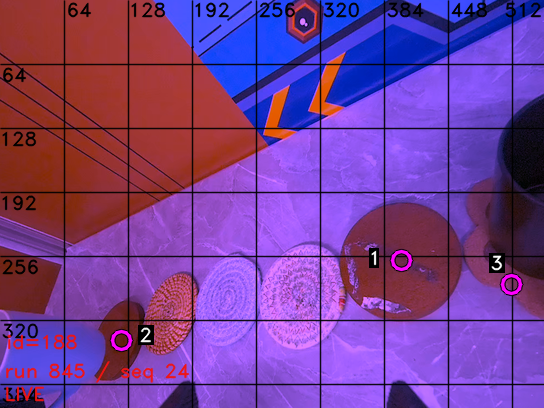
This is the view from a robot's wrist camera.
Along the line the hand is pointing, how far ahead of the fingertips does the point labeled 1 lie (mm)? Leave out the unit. 159
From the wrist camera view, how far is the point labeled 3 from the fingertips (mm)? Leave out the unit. 208
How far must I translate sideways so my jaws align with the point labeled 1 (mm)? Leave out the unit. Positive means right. 100
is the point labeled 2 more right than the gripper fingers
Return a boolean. false
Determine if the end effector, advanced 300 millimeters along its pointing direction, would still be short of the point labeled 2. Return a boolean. false
